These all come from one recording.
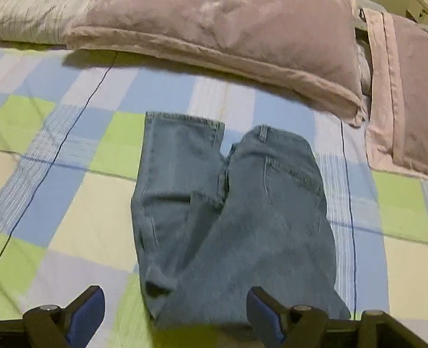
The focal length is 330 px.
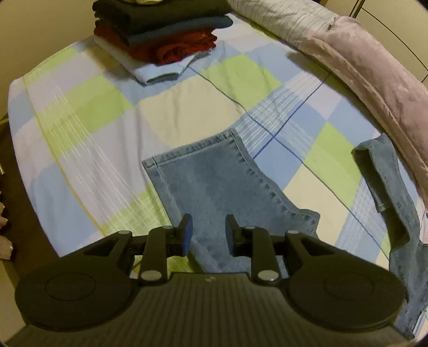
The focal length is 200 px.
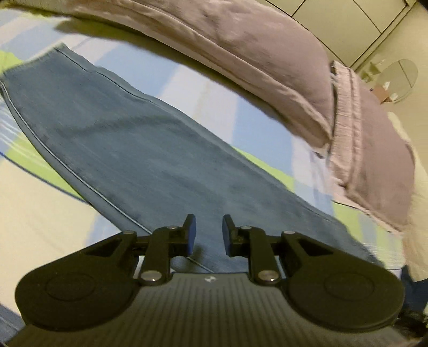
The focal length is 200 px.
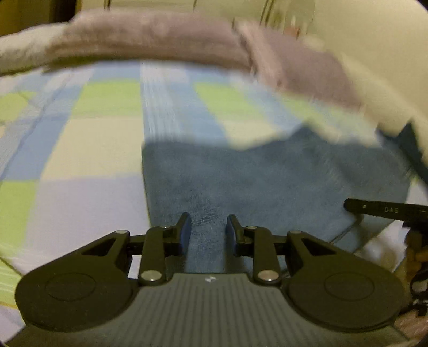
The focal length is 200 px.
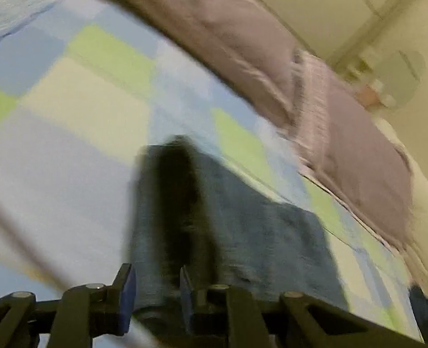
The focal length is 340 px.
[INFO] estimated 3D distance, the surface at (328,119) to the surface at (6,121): 863 millimetres
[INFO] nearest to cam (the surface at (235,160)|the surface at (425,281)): the surface at (235,160)
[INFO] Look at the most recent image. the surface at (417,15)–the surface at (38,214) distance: 2770 millimetres
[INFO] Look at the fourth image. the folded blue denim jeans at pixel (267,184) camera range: 241 millimetres
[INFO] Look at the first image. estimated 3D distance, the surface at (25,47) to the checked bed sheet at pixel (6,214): 590 millimetres
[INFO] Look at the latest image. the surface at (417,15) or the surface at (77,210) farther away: the surface at (417,15)
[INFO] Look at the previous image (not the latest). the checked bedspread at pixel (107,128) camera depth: 290 millimetres
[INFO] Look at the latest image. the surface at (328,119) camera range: 930 millimetres
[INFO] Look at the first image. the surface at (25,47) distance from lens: 816 millimetres
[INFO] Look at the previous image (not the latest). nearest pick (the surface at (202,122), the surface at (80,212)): the surface at (80,212)
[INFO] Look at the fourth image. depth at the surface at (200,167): 232 millimetres
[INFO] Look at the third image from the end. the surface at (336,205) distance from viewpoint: 409 millimetres
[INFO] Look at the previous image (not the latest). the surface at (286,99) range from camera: 612 millimetres
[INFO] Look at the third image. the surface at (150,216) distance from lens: 215 millimetres
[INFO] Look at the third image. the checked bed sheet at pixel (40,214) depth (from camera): 152 millimetres
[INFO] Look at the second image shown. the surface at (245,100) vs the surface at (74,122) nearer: the surface at (74,122)
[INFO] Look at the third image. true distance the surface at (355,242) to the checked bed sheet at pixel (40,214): 597 millimetres
